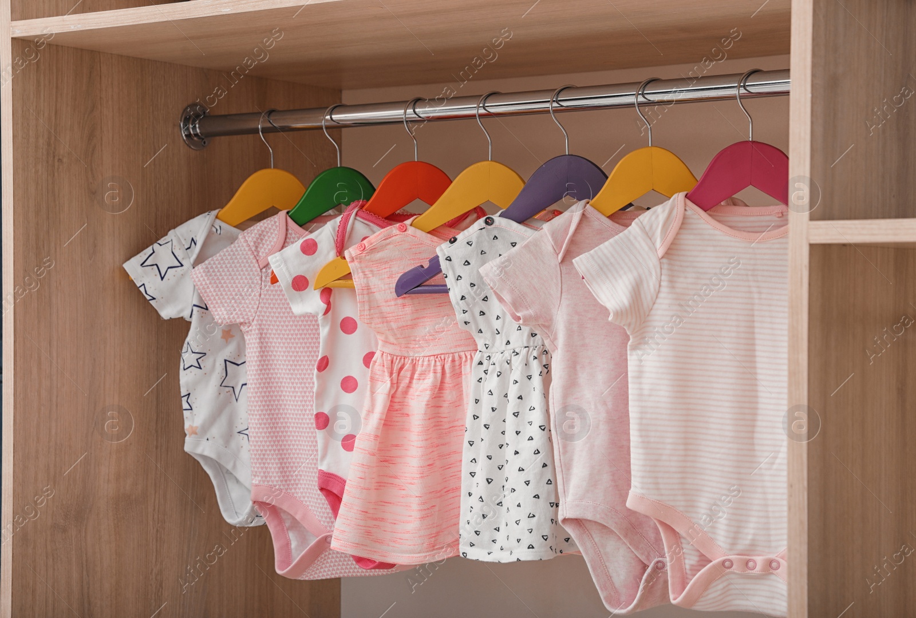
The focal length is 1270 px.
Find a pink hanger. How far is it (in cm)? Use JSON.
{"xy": [744, 167], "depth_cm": 117.2}
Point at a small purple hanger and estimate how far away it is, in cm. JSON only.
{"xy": [525, 203], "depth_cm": 125.7}
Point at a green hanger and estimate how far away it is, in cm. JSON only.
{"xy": [331, 187], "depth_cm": 139.1}
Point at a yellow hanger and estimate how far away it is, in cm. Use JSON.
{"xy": [449, 202], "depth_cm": 129.1}
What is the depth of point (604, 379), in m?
1.21
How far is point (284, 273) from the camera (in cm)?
133.1
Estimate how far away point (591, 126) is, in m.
1.58
